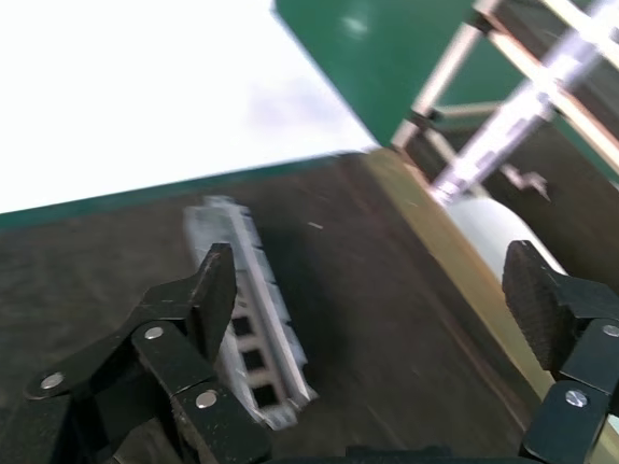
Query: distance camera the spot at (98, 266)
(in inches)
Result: 10 in.
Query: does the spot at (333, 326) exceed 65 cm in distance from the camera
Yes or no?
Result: No.
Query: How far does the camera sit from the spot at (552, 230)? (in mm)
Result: 1175 mm.
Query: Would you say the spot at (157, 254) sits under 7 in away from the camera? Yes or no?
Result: No.
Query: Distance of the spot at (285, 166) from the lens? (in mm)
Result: 358 mm.
